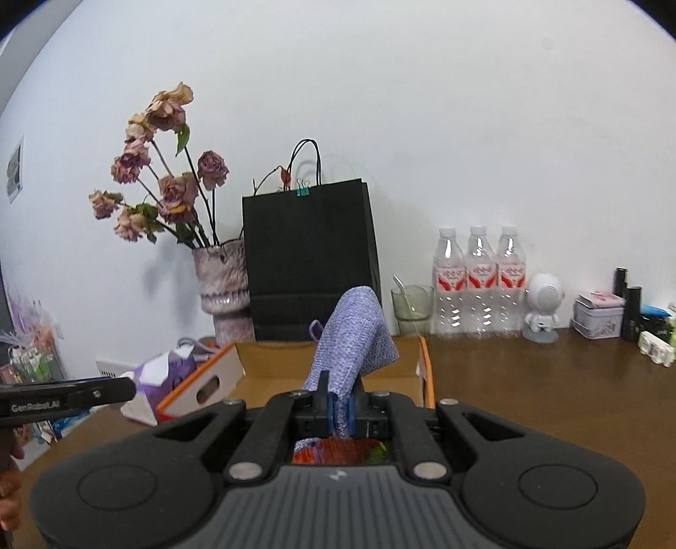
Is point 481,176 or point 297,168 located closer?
point 481,176

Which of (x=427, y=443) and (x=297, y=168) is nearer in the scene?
(x=427, y=443)

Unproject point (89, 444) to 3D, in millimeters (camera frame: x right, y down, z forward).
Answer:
(-401, 224, 350)

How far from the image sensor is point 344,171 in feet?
2.021

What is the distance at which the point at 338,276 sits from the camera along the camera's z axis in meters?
0.566

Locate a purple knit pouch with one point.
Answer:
(353, 338)

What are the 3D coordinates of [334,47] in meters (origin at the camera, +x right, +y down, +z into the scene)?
(-0.007, -0.577, 0.527)

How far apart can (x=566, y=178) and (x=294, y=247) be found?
0.587 meters

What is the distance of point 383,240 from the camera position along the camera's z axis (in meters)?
0.640

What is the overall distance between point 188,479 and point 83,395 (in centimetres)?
14.5

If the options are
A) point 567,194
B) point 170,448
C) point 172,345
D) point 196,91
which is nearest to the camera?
point 170,448

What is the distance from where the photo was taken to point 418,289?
643 mm

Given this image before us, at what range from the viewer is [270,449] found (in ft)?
0.212

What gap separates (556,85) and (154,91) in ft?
3.475

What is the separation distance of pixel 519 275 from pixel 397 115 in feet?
1.315

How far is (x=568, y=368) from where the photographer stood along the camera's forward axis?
0.425 m

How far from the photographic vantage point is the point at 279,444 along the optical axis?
0.225ft

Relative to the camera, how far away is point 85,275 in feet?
3.120
